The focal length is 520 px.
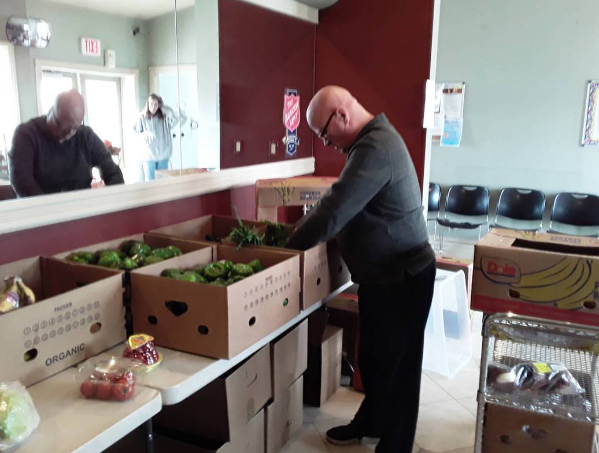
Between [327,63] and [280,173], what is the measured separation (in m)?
0.91

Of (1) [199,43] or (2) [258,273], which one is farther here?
(1) [199,43]

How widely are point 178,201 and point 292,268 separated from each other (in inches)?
37.5

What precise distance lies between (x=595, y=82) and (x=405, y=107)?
2981 millimetres

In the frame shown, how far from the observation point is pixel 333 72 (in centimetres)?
370

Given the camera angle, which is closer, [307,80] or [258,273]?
[258,273]

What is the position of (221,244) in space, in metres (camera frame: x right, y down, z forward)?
(-0.34, 0.08, 2.22)

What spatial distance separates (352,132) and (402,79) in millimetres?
1514

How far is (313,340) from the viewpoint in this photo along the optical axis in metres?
2.73

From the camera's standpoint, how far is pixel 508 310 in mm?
1954

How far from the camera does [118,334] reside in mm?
1676

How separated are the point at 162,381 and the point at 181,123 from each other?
1.60 m

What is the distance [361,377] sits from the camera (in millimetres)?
2429

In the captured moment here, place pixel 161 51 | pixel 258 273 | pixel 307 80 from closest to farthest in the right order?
pixel 258 273, pixel 161 51, pixel 307 80

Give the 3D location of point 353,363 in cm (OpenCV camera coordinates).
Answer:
(33, 83, 313)

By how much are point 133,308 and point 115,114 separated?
0.97 metres

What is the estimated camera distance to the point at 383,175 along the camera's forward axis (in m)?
1.99

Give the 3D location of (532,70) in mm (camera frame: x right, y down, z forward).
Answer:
(2488, -1668, 5497)

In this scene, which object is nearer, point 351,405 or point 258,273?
point 258,273

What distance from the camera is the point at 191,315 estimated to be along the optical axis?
161 centimetres

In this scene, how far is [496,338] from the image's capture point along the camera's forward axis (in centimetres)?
177

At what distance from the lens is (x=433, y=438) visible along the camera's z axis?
2562 mm

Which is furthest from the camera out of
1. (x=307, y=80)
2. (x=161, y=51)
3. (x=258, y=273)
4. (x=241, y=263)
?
(x=307, y=80)
